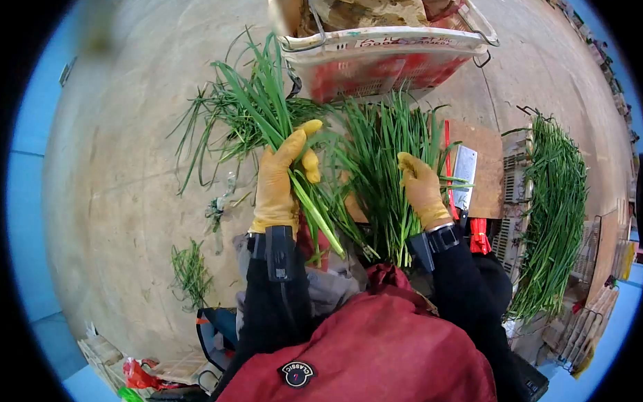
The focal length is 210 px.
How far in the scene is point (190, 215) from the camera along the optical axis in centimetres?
78.4

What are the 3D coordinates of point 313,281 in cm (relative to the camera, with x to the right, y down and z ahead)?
(-1.3, 12.7, 32.0)

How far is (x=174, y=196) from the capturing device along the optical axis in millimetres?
785

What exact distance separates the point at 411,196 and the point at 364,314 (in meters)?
0.22

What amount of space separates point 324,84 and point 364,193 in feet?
1.24

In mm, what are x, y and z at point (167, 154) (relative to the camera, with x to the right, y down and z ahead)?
(-725, -216, 786)

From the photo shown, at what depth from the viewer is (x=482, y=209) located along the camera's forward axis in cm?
46.6

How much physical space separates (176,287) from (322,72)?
1.08 meters

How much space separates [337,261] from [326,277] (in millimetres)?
72

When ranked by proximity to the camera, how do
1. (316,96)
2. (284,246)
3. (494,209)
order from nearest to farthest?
(284,246), (494,209), (316,96)

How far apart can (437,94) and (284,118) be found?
32.22 inches

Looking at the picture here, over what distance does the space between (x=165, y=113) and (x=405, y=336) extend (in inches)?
46.93

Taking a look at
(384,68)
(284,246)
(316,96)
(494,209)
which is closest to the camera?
(284,246)

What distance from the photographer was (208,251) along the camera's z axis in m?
0.79

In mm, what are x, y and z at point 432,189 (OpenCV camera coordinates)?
(200, -21, 348)

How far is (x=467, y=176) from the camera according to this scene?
473 mm

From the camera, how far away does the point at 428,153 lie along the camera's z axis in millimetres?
464

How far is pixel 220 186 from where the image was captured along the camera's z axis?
788 mm

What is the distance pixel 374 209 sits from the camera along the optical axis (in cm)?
48.2

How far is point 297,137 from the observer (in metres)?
0.26

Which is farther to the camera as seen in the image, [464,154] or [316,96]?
[316,96]
